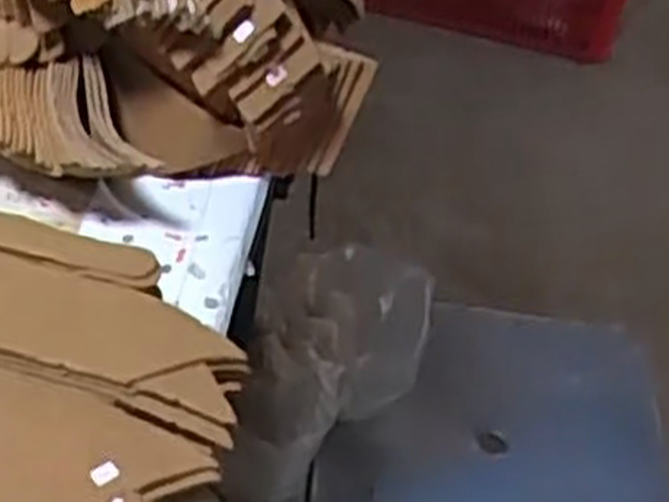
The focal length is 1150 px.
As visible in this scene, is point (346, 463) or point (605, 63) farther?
point (605, 63)

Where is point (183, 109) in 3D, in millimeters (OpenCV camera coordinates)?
(-63, -59, 476)

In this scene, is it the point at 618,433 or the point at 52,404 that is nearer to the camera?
the point at 52,404

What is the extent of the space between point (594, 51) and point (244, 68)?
1.683 m

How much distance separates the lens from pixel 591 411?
0.872m

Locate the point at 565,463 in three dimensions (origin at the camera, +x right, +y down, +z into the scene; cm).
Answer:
(16.2, 15.0, 84.6)

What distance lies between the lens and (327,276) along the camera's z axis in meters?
0.874

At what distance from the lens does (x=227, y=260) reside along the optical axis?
466 millimetres

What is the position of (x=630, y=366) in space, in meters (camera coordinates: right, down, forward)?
(0.223, 0.087, 0.908)

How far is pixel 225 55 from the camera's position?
45.2 cm

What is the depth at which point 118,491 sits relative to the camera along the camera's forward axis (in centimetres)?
35.6

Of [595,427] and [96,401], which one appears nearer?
[96,401]

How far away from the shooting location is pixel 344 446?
2.622ft

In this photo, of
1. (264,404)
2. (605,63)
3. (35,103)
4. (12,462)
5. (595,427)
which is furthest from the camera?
(605,63)

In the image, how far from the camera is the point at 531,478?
2.734 feet

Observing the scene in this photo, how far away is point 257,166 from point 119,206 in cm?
6.5

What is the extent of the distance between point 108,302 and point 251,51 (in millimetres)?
123

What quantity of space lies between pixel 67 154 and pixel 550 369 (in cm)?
52.4

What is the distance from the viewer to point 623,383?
89.5cm

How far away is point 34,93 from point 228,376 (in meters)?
0.149

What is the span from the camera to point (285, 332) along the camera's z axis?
82.9 cm

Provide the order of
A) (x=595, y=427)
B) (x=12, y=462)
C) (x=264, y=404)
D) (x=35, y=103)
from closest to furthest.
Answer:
(x=12, y=462) → (x=35, y=103) → (x=264, y=404) → (x=595, y=427)

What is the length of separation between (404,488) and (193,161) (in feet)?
1.266
